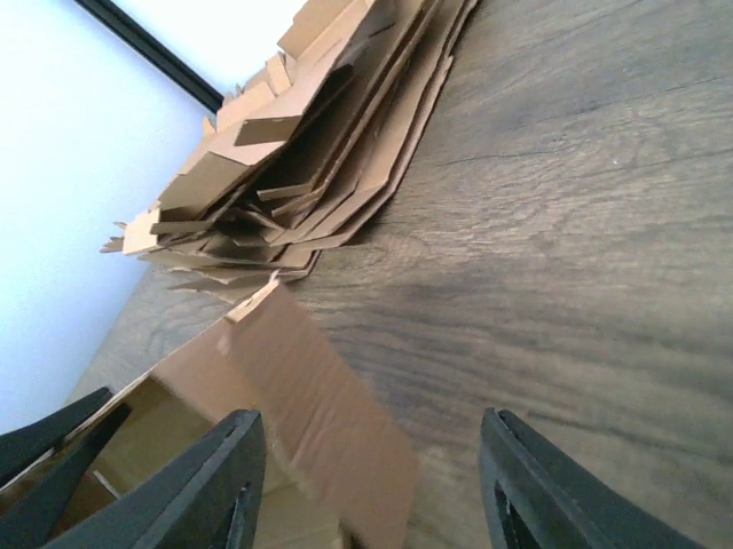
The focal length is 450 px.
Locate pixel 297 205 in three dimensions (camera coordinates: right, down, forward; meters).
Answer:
(-0.049, -0.051, 0.329)

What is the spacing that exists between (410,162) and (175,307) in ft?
1.126

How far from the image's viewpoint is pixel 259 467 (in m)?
0.092

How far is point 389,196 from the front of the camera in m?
0.307

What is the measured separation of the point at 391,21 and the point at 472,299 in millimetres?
336

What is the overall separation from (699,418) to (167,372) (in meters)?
0.168

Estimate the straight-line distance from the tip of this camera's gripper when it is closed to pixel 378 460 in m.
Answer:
0.068

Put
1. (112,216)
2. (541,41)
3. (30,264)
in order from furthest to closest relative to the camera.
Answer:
(112,216)
(30,264)
(541,41)

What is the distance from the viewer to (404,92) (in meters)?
0.359

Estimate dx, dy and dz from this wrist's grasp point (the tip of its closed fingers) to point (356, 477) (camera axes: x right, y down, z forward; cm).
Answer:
(-0.4, 3.1, 4.8)

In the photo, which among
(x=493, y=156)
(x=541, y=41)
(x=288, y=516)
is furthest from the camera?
(x=541, y=41)

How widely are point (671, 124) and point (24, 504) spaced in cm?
29.4

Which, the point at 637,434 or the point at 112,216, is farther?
the point at 112,216

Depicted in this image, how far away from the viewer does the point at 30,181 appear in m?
0.668

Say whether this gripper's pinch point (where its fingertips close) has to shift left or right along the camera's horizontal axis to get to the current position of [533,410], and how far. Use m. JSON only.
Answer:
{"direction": "right", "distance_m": 0.061}

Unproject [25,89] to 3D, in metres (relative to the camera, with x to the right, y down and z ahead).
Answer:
(-0.510, -0.279, 0.666)

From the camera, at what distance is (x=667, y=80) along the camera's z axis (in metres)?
0.200

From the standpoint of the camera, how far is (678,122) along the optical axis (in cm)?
18.5

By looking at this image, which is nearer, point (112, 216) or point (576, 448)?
point (576, 448)

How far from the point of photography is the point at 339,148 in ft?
1.154

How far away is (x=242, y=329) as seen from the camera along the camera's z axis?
12.8 cm

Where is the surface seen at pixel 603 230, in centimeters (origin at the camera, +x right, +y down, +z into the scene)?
(9.9, -1.8, 18.4)

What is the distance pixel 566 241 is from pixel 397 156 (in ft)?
0.523

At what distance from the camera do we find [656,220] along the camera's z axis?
0.556 feet

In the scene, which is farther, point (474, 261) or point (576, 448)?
point (474, 261)

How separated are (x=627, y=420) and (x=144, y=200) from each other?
803 millimetres

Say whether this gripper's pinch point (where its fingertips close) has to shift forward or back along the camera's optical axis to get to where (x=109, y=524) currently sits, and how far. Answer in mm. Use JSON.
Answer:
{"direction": "back", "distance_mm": 43}
